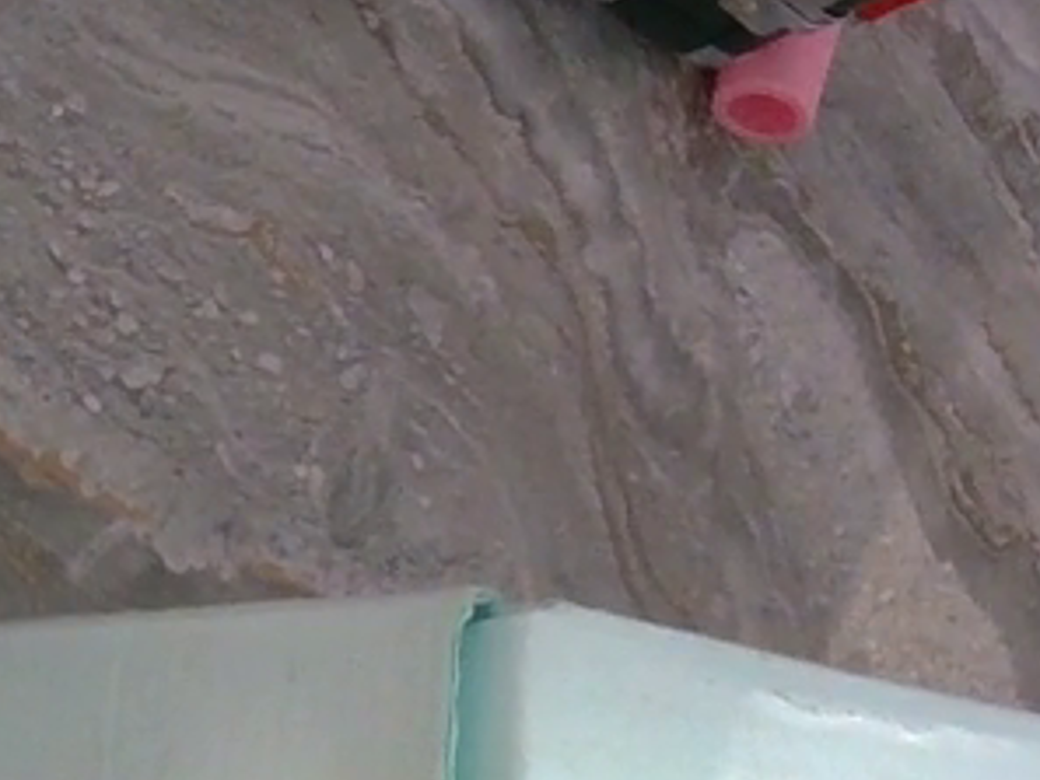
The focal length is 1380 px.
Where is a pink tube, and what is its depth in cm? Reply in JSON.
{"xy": [772, 89], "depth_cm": 28.3}
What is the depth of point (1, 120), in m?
0.189
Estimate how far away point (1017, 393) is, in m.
0.376
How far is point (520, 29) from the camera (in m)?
0.260
